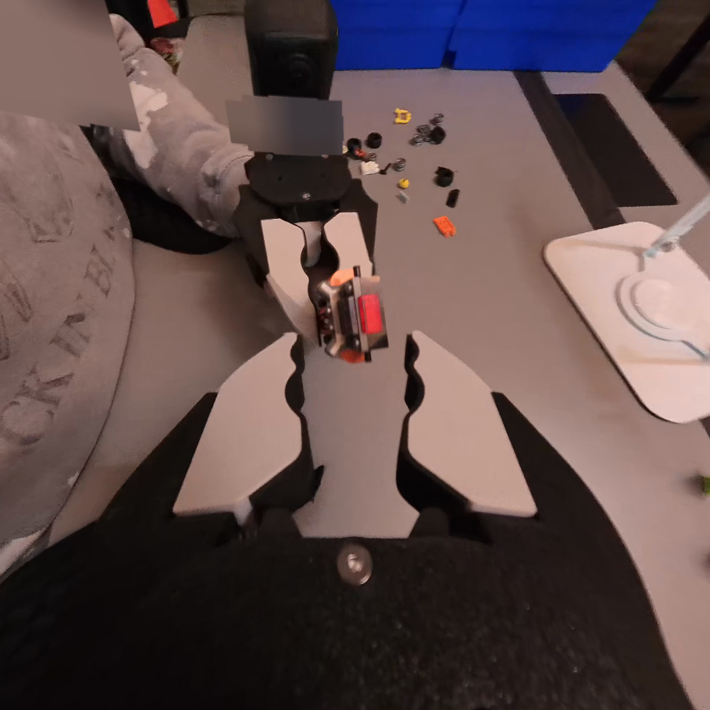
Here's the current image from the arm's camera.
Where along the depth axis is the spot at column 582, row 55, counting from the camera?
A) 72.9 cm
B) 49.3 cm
B) 49.3 cm
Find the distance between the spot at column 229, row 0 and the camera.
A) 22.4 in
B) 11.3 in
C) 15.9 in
A) 22.4 in
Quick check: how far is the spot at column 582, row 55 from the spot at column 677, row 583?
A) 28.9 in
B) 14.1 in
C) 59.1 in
A) 28.9 in
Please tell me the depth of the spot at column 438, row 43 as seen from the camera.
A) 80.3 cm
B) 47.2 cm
B) 47.2 cm
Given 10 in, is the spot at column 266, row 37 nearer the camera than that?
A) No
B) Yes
B) Yes
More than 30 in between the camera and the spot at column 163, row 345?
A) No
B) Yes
A) No
